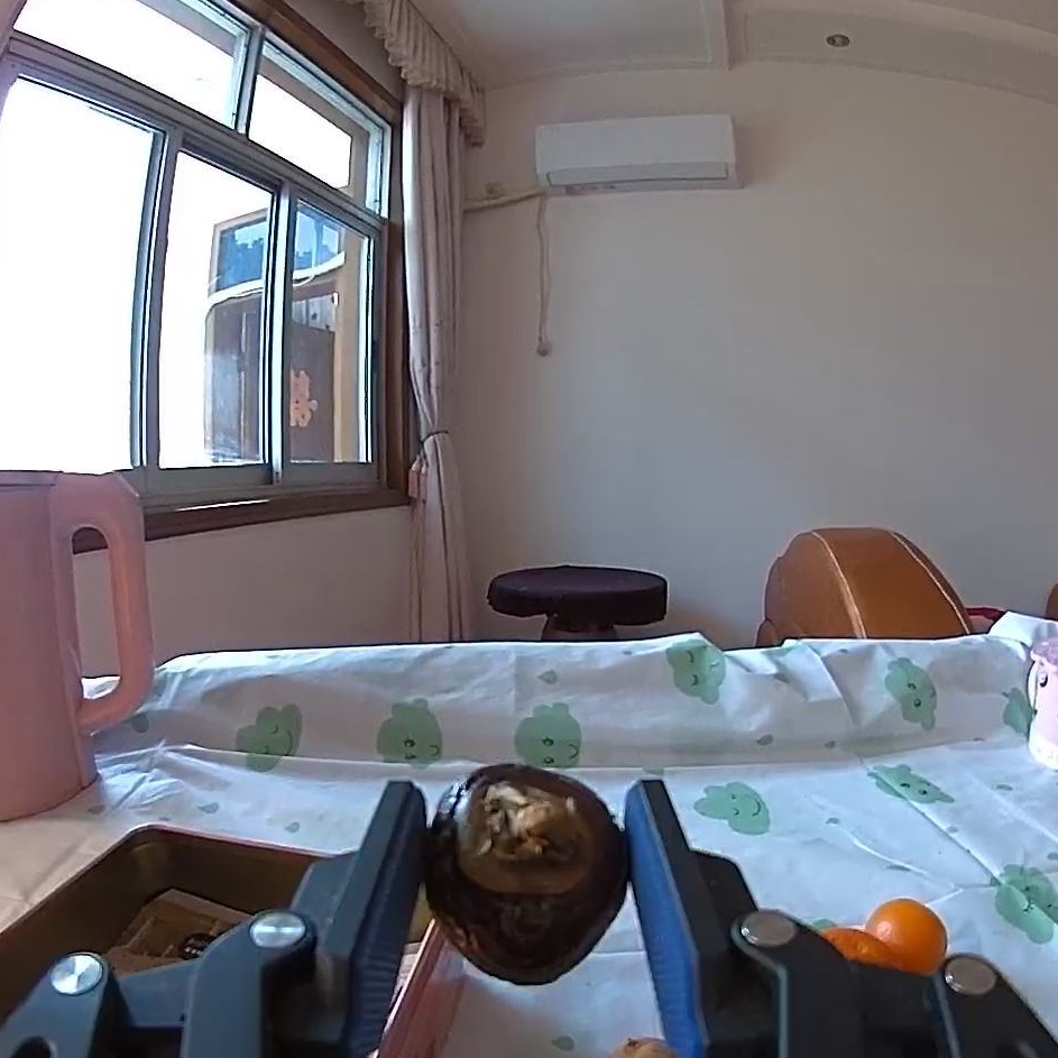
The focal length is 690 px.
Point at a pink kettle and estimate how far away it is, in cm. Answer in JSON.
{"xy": [3, 721], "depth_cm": 32.8}
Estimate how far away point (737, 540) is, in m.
2.483
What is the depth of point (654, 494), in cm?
252.8
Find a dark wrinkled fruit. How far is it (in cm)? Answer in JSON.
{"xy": [527, 864], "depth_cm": 10.6}
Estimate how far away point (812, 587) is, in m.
1.585
